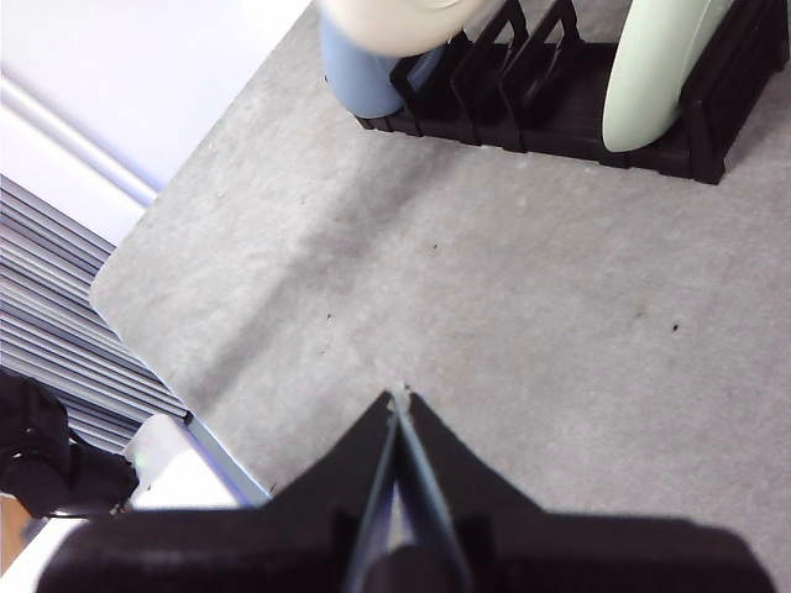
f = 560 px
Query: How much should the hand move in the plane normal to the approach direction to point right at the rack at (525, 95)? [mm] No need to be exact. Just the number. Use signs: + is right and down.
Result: 105, -58
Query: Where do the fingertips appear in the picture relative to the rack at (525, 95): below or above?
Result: below
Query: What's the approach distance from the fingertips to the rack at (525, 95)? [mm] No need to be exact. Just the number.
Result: 394
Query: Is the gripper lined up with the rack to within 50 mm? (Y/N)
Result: N
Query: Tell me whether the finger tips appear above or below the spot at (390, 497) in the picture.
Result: above
